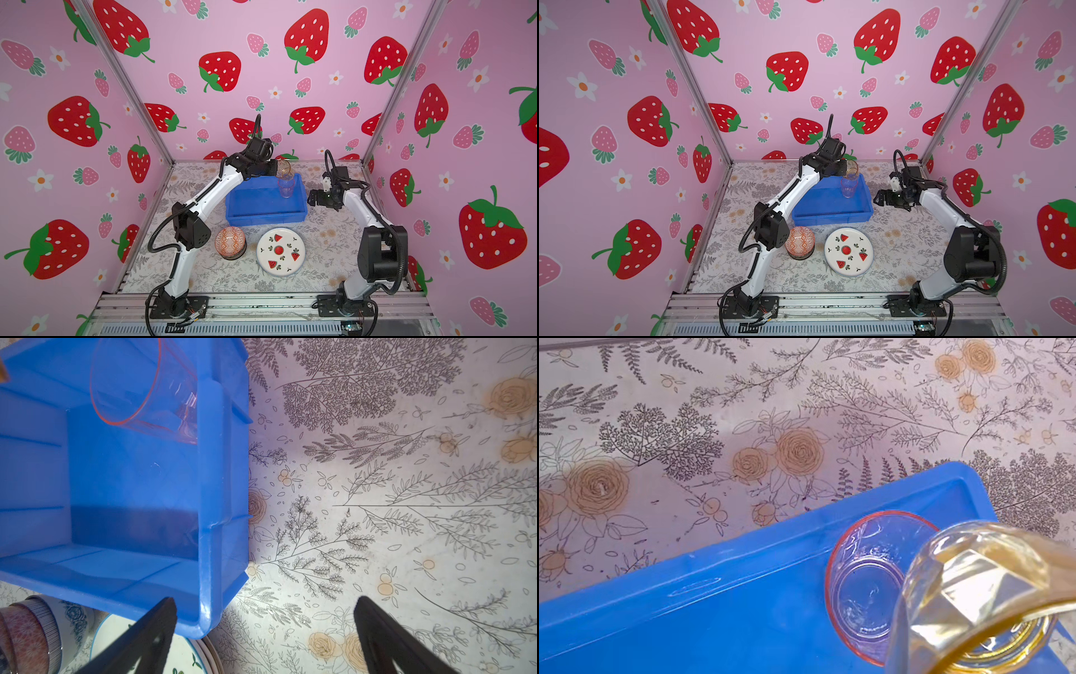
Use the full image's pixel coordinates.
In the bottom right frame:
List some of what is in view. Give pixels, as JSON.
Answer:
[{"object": "clear amber faceted tumbler", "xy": [1042, 639]}]

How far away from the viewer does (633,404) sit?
13.44 inches

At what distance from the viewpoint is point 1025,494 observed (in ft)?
1.173

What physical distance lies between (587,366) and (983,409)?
34.4 centimetres

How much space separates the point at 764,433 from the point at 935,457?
0.503 feet

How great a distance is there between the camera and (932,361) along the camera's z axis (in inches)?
14.99

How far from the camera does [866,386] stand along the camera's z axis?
1.203ft

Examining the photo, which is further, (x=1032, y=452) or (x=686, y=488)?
(x=1032, y=452)

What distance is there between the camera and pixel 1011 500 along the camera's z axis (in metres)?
0.355

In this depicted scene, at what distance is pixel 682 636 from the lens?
298mm

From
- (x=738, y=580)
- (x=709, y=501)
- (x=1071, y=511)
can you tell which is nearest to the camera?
(x=738, y=580)

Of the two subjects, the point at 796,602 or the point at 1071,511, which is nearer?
the point at 796,602

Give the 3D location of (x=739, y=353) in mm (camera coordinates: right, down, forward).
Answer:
(-56, -123, 361)

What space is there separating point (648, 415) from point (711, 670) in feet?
0.609

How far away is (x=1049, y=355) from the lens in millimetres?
400

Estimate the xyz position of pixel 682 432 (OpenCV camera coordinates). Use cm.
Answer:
(-9.4, -5.5, 34.0)

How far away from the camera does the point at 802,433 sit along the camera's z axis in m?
0.350

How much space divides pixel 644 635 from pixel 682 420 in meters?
0.151
